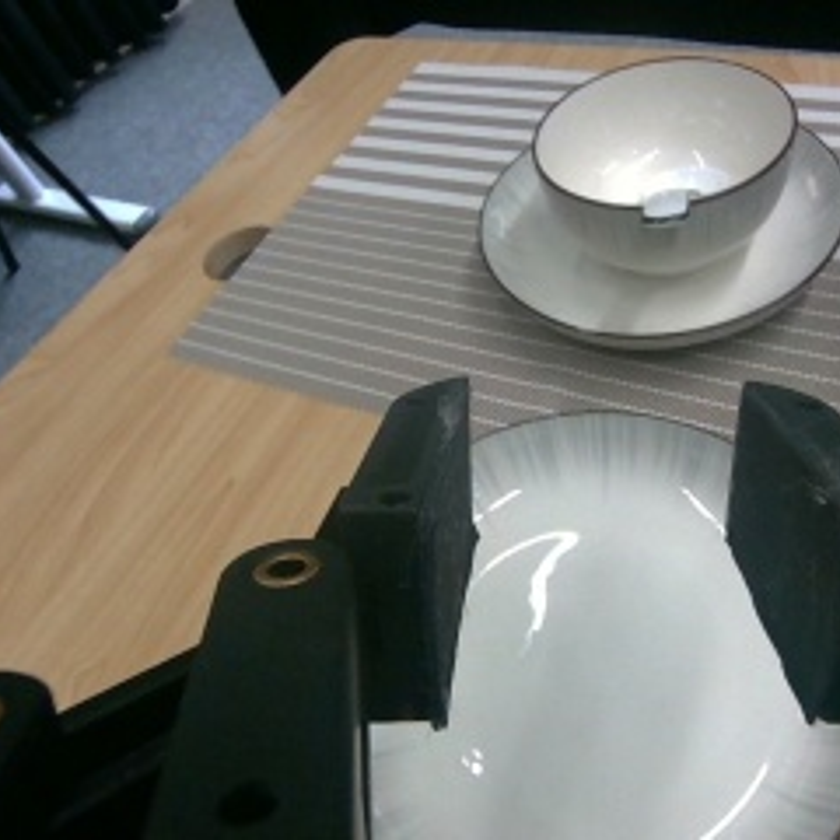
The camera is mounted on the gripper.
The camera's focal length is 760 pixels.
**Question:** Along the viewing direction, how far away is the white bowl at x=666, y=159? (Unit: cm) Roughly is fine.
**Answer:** It's roughly 38 cm from the lens.

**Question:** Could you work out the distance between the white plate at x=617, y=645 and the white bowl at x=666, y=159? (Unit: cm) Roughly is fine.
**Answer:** approx 24 cm

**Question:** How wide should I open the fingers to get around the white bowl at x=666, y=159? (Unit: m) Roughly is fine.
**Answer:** Around 0.12 m, I'd say.

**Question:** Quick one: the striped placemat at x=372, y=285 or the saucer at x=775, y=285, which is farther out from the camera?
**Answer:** My answer is the striped placemat.

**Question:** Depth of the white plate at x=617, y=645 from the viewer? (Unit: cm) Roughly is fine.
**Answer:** Roughly 27 cm from the viewpoint.

